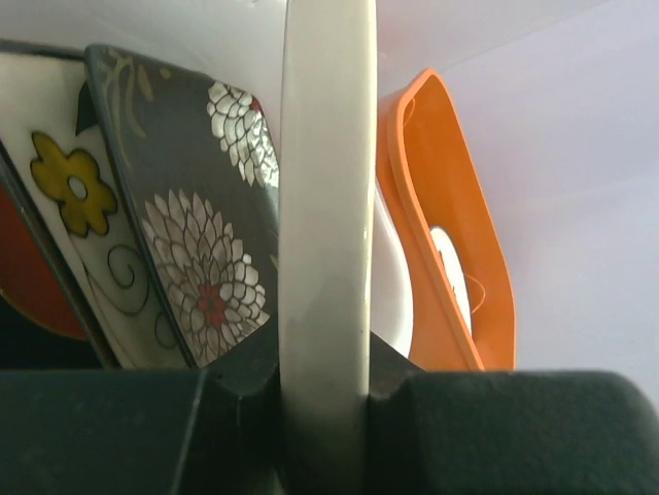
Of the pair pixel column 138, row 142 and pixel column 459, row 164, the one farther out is pixel column 459, row 164.
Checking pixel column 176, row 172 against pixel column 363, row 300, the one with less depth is pixel column 363, row 300.
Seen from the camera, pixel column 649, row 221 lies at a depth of 57 cm.
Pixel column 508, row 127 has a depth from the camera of 62 cm.
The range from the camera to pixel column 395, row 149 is 33 cm.
